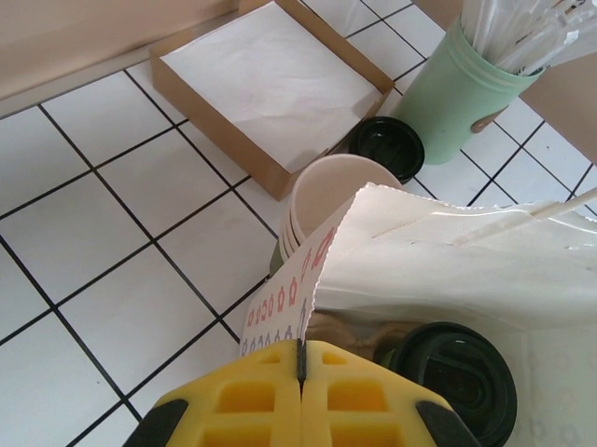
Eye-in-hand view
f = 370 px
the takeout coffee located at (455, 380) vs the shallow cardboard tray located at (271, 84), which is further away The more distant is the shallow cardboard tray.
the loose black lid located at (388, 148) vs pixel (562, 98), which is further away The more distant is pixel (562, 98).
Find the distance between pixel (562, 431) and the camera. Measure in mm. Its depth is about 208 mm.
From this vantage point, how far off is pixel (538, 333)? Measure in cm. Close to 23.3 cm.
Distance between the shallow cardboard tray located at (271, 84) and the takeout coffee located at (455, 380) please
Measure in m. Somewhere around 0.356 m.
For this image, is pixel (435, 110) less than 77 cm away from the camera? yes
